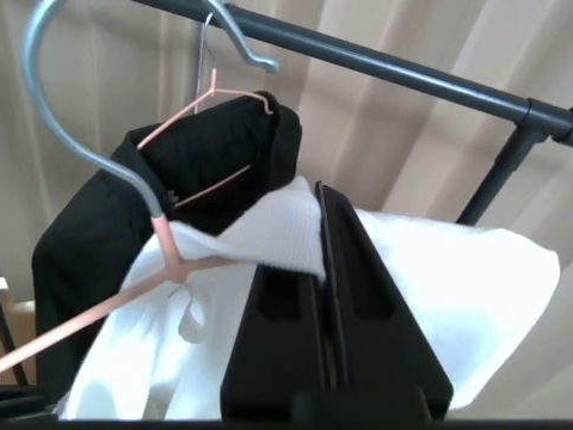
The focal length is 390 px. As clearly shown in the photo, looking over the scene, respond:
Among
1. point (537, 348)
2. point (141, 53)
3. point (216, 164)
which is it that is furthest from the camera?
point (537, 348)

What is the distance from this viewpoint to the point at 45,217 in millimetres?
1017

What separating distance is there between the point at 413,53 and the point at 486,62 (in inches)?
4.11

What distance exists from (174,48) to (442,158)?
49.8 cm

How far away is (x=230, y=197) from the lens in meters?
0.543

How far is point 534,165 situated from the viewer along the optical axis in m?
0.642

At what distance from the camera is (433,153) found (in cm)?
67.0

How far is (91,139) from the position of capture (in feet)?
2.712

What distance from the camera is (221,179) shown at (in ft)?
1.755

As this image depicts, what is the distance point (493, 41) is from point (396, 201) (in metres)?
0.304

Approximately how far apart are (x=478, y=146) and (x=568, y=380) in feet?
2.238

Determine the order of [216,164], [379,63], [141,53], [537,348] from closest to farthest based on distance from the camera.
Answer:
[379,63], [216,164], [141,53], [537,348]

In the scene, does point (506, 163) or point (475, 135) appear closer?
point (506, 163)

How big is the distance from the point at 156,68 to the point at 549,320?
945 mm

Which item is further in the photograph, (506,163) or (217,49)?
(217,49)

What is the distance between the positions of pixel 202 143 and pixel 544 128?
372 mm

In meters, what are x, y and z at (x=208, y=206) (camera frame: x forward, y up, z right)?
(0.529, 0.013, -0.106)

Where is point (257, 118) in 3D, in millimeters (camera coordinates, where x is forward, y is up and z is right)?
(525, 130, -40)

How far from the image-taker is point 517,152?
379 millimetres

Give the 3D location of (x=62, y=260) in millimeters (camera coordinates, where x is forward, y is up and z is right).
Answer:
(424, -51, -247)

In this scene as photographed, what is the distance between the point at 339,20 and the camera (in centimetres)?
58.6

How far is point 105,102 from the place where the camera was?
759 millimetres

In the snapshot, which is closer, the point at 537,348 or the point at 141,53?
the point at 141,53
